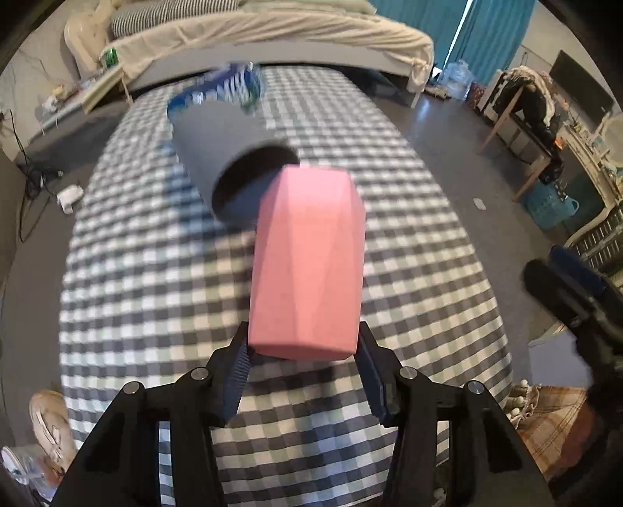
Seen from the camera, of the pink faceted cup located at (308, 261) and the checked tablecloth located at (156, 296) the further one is the checked tablecloth.
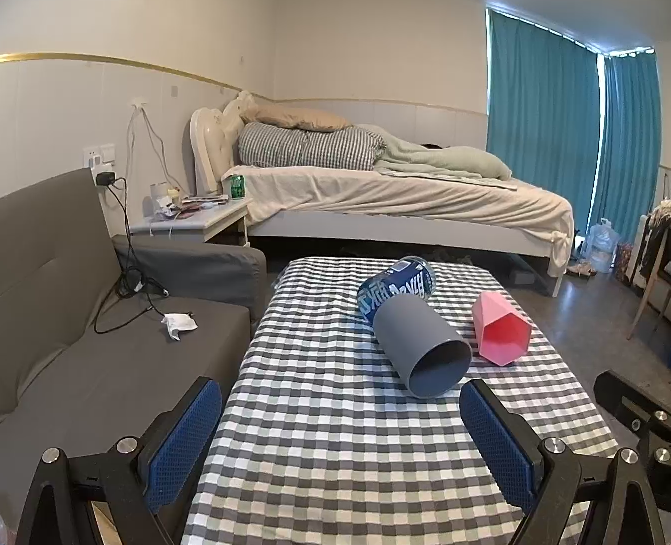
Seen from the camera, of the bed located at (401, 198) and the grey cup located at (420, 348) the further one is the bed.
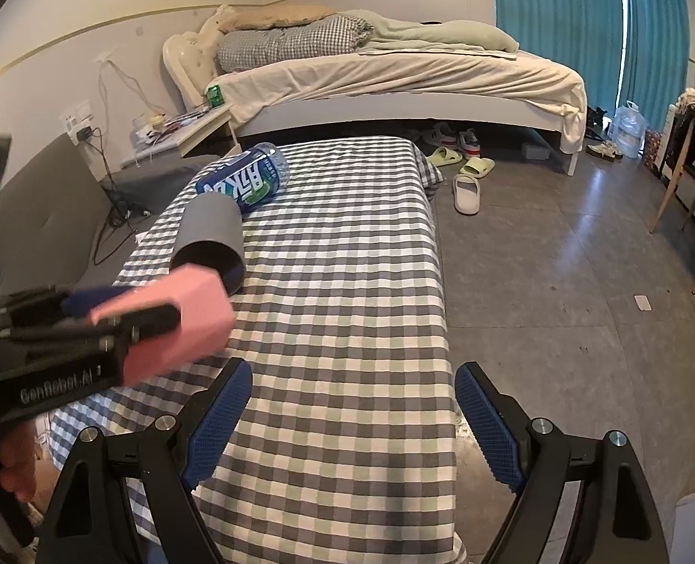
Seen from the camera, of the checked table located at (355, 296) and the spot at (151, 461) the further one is the checked table located at (355, 296).
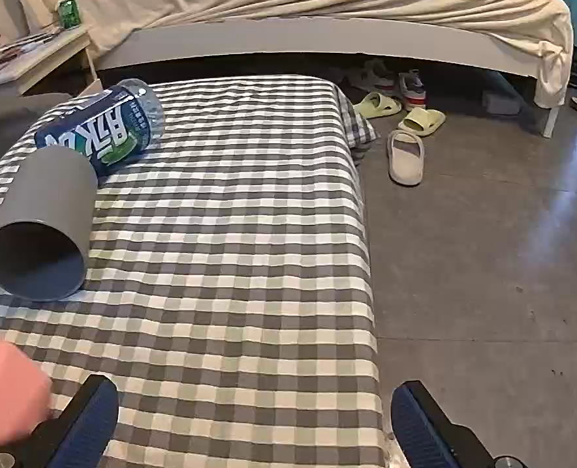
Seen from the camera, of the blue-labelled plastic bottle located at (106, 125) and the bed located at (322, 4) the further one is the bed.
